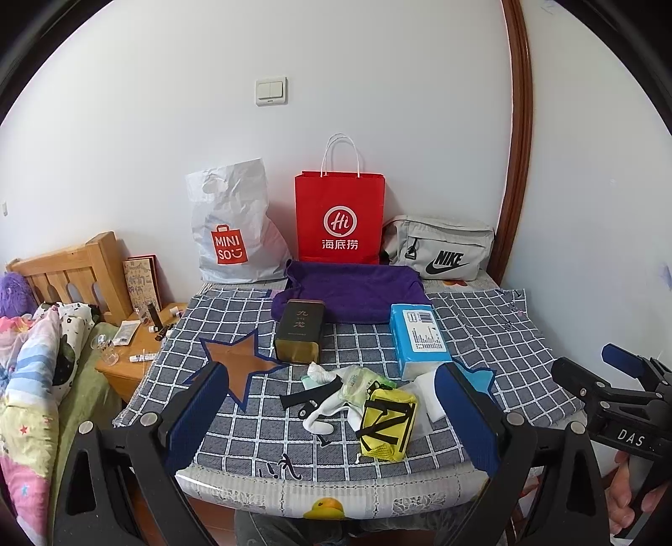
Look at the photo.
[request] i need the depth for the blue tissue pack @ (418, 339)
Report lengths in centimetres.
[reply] About 44.0 cm
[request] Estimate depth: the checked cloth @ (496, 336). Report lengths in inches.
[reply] About 20.3 in
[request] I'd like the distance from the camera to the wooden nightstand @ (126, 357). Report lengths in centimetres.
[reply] About 62.3 cm
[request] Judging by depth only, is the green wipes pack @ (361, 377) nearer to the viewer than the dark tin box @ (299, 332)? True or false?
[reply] True
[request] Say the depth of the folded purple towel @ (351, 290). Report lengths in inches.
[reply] About 26.3 in
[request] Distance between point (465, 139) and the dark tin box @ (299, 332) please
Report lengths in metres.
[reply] About 0.763 m
